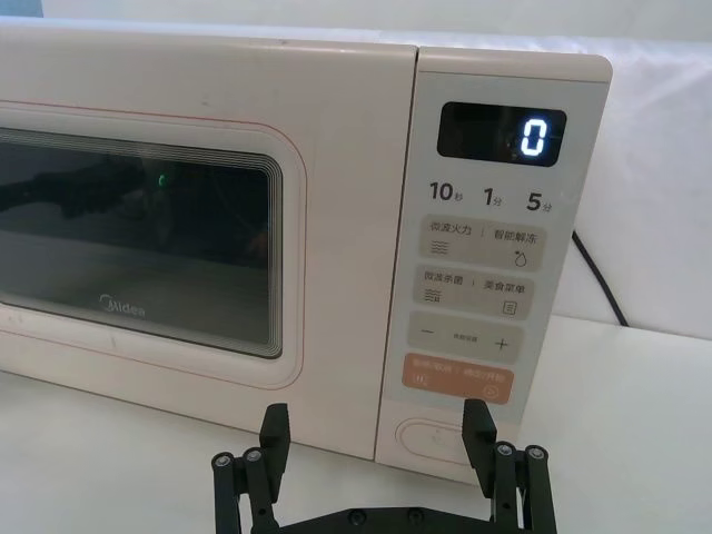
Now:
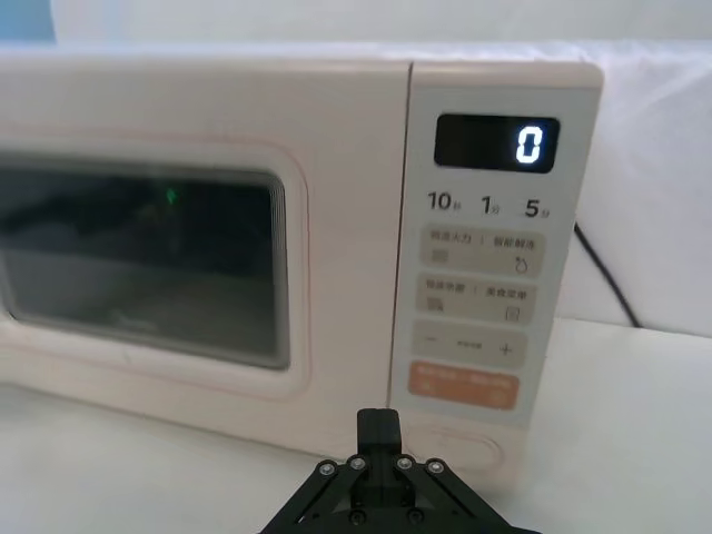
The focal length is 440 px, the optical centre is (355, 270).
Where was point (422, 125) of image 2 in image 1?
[426, 113]
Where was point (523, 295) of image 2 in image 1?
[521, 289]
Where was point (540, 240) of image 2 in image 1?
[540, 234]
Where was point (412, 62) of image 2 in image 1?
[417, 48]
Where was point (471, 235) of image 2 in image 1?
[471, 227]
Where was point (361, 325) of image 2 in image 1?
[356, 315]
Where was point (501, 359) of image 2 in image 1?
[496, 353]
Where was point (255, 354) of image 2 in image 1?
[246, 342]
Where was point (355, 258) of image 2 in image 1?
[352, 247]
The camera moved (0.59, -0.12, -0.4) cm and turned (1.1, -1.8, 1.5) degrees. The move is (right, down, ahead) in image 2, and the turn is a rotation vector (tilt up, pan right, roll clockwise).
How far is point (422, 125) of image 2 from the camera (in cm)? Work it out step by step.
Match in image 1: (426, 113)
Lens distortion: small
Corrected for the turn = (426, 113) rotated by (-1.1, 1.8, -1.5) degrees = (436, 120)
Shift in x = 436 - 422 = 14 px
Pixels from centre = 436 - 355 = 81 px
Depth = (focal length * move right - pixels from centre * move ahead) / shift = (440 * 0.59 - 81 * (-0.4)) / 14 = (259.6 - (-32.4)) / 14 = 292 / 14 = 20.9 cm
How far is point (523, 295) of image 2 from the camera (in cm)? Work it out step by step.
Match in image 1: (521, 289)
Lens distortion: small
Corrected for the turn = (521, 289) rotated by (-1.1, 1.8, -1.5) degrees = (538, 293)
Shift in x = 538 - 523 = 15 px
Pixels from centre = 538 - 355 = 183 px
Depth = (focal length * move right - pixels from centre * move ahead) / shift = (440 * 0.59 - 183 * (-0.4)) / 15 = (259.6 - (-73.2)) / 15 = 332.8 / 15 = 22.2 cm
